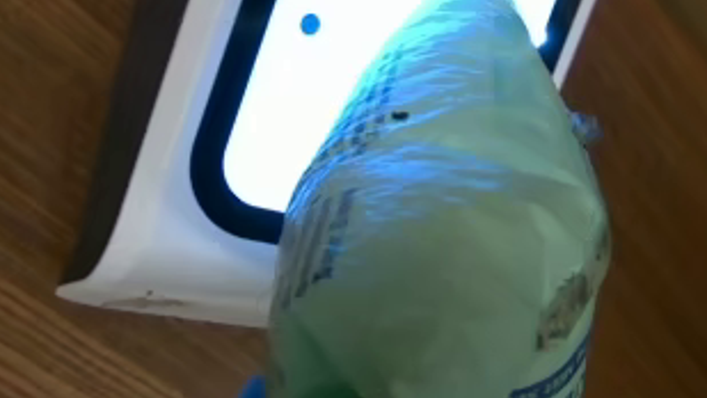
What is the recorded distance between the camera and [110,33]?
0.190 m

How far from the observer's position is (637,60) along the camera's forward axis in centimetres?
30.7

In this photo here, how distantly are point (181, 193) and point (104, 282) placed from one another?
0.085 feet

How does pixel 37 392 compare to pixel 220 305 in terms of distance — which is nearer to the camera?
pixel 220 305

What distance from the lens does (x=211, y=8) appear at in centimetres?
12.6

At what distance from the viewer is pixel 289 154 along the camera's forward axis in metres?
0.142

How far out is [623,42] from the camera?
302mm

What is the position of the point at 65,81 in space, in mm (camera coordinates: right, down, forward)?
(-74, -30, 184)

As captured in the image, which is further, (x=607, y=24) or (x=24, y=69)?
(x=607, y=24)

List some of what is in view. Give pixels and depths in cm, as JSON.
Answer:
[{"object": "scanner", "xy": [284, 3], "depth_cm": 13.1}, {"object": "pale green bag", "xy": [454, 234], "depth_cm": 7.0}]

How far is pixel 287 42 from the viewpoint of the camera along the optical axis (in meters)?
0.134

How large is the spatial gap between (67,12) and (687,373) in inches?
11.27

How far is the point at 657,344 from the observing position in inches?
12.48

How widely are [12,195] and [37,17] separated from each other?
0.045 meters

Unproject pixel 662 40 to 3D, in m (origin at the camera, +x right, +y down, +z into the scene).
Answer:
(0.131, -0.068, 0.315)

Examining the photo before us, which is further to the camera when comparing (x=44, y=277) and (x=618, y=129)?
(x=618, y=129)

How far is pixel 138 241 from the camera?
5.38 inches

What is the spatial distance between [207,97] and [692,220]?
265 mm
